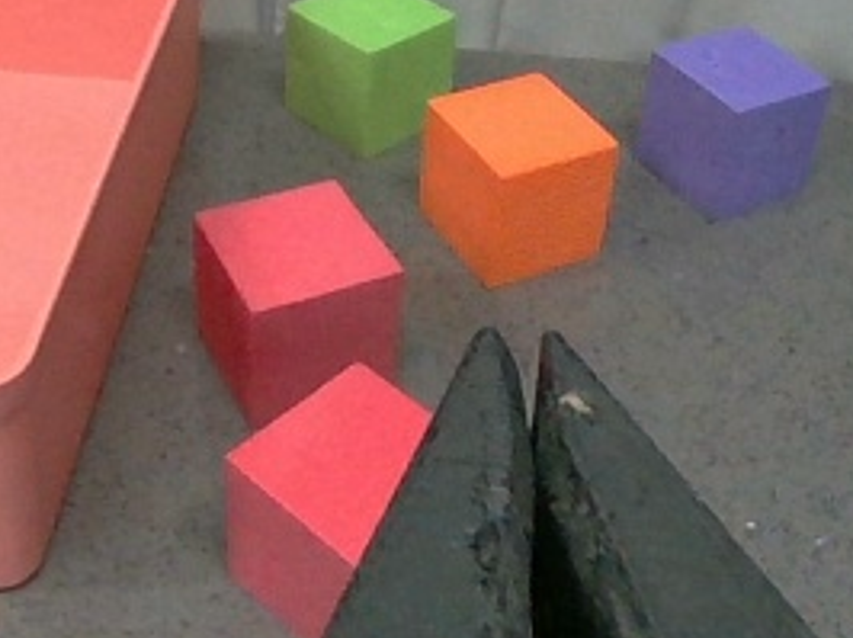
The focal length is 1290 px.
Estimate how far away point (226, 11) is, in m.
0.720
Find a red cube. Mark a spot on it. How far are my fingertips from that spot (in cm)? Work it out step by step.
Where the fingertips would meet: pixel (513, 376), depth: about 10.2 cm
Red cube: pixel (319, 485), depth: about 37.7 cm
Ahead = object depth - fingertip depth = 37.7 - 10.2 = 27.5 cm
Right of the fingertips: about -2.9 cm
Down from the fingertips: about 8.2 cm
Total distance = sqrt(ahead^2 + right^2 + down^2) = sqrt(27.5^2 + (-2.9)^2 + 8.2^2) = 28.8 cm
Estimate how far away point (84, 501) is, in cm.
43.9
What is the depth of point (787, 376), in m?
0.512
